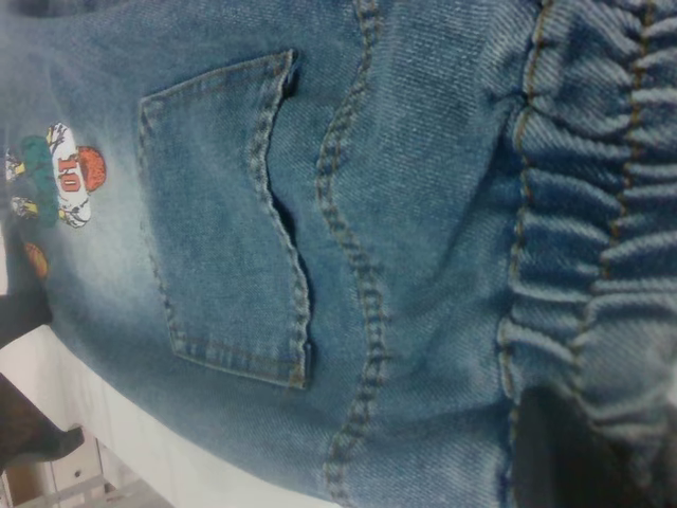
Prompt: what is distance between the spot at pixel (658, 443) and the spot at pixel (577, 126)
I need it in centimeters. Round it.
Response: Roughly 6 centimeters in a straight line.

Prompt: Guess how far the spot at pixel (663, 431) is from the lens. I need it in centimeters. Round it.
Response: Close to 11 centimeters.

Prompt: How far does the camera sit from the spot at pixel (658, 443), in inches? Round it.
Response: The depth is 4 inches.

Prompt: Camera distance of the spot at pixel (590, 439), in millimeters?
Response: 102 millimeters, roughly.

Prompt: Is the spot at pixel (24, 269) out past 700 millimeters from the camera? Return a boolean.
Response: false

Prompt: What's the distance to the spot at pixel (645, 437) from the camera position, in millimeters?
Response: That's 115 millimeters.

